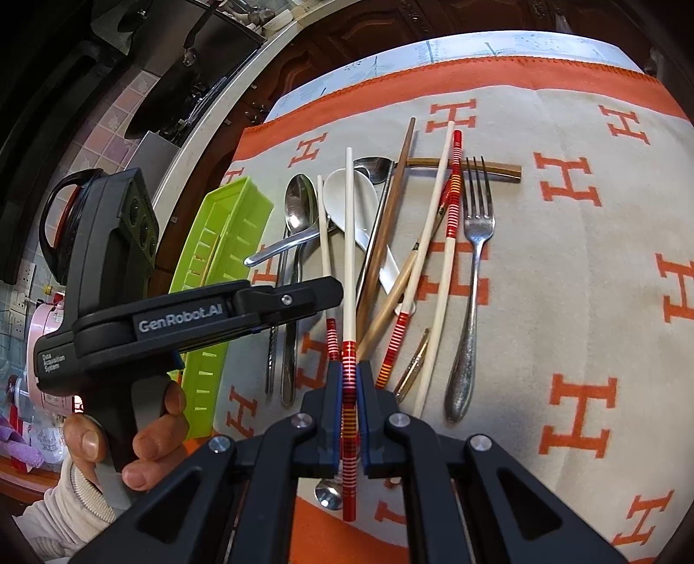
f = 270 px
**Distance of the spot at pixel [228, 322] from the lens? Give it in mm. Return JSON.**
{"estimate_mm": 100}

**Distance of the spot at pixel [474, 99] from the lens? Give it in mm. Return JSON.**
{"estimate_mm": 174}

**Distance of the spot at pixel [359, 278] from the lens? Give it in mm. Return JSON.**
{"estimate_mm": 181}

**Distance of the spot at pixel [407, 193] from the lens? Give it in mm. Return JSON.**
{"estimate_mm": 187}

